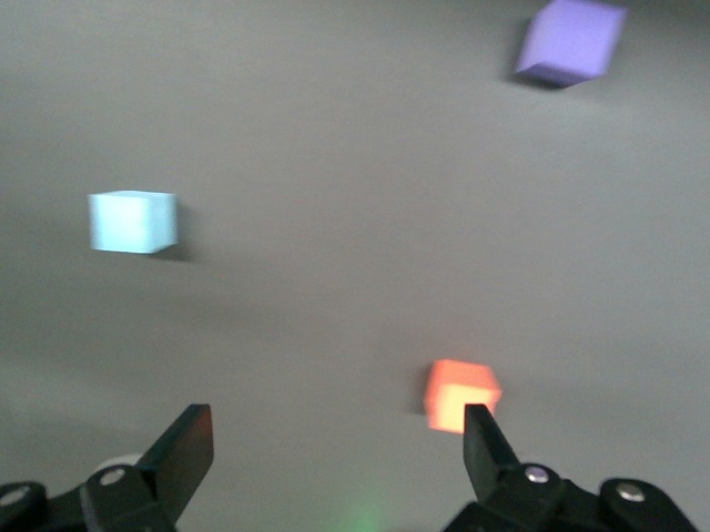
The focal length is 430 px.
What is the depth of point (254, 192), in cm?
51.1
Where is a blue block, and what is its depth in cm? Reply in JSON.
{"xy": [131, 221], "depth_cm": 46.5}
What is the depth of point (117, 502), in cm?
9.8
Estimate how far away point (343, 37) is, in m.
0.466
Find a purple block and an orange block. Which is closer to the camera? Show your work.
Purple block: at (572, 36), depth ≈ 41.2 cm
Orange block: at (459, 385), depth ≈ 50.0 cm
Depths: 41.2 < 50.0
Closer: purple block
